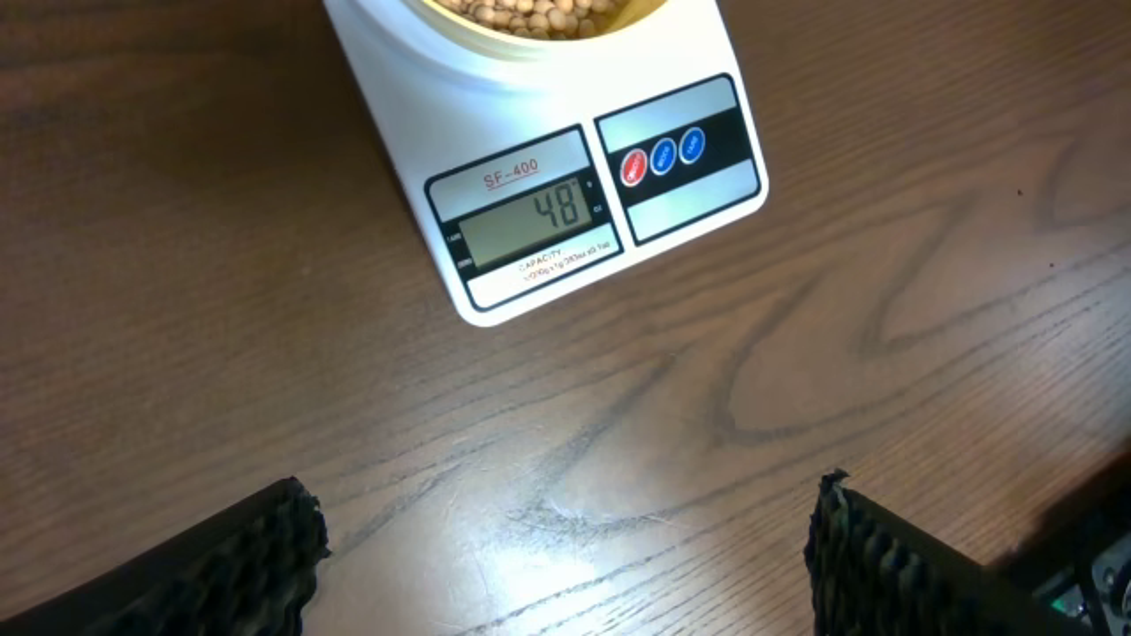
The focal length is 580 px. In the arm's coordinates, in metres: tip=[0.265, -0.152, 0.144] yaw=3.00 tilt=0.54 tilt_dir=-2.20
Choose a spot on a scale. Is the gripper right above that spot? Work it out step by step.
Scale: at (575, 151)
Going straight down, the gripper lands at: (469, 402)
Gap right in the picture ≈ 0.038 m
Gap up in the picture ≈ 0.103 m
Picture right, in the arm's axes = (cos(yaw), sin(yaw)) = (cos(3.00), sin(3.00)) = (-0.990, 0.141)
Picture up, in the arm's axes = (-sin(yaw), cos(yaw)) = (-0.141, -0.990)
Move = gap right * picture right + gap up * picture up = 0.038 * (-0.990, 0.141) + 0.103 * (-0.141, -0.990) = (-0.052, -0.097) m
Goal = tip + move = (0.265, -0.152) + (-0.052, -0.097) = (0.213, -0.249) m
Length of the move = sqrt((-0.052)^2 + (-0.097)^2) = 0.110 m
Lined up (within 0.02 m)? 0.110 >= 0.02, so no
